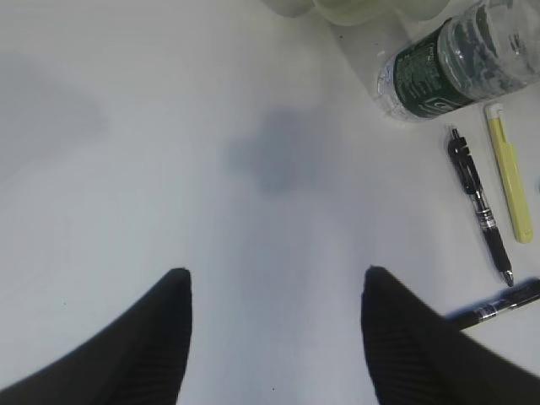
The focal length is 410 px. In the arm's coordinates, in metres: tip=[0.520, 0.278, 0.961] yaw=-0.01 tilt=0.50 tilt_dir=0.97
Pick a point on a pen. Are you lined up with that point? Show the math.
Pen: at (458, 151)
Going straight down, the gripper lands at: (199, 243)
Gap right in the image ≈ 0.216 m
Gap up in the image ≈ 0.074 m
Image right, in the arm's axes = (cos(yaw), sin(yaw)) = (cos(-0.01), sin(-0.01)) = (1.000, -0.010)
Image up, in the arm's axes = (-sin(yaw), cos(yaw)) = (0.010, 1.000)
Move = gap right × image right + gap up × image up = 0.216 × (1.000, -0.010) + 0.074 × (0.010, 1.000) = (0.217, 0.072) m
Target = tip + move = (0.520, 0.278) + (0.217, 0.072) = (0.737, 0.350) m
Distance to move = √(0.217² + 0.072²) = 0.229 m
Lined up (within 0.02 m)? 0.229 ≥ 0.02, so no
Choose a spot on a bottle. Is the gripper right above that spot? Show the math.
Bottle: at (481, 56)
Going straight down, the gripper lands at: (199, 243)
Gap right in the image ≈ 0.146 m
Gap up in the image ≈ 0.113 m
Image right, in the arm's axes = (cos(yaw), sin(yaw)) = (cos(-0.01), sin(-0.01)) = (1.000, -0.010)
Image up, in the arm's axes = (-sin(yaw), cos(yaw)) = (0.010, 1.000)
Move = gap right × image right + gap up × image up = 0.146 × (1.000, -0.010) + 0.113 × (0.010, 1.000) = (0.147, 0.112) m
Target = tip + move = (0.520, 0.278) + (0.147, 0.112) = (0.667, 0.390) m
Distance to move = √(0.147² + 0.112²) = 0.185 m
Lined up (within 0.02 m)? 0.185 ≥ 0.02, so no
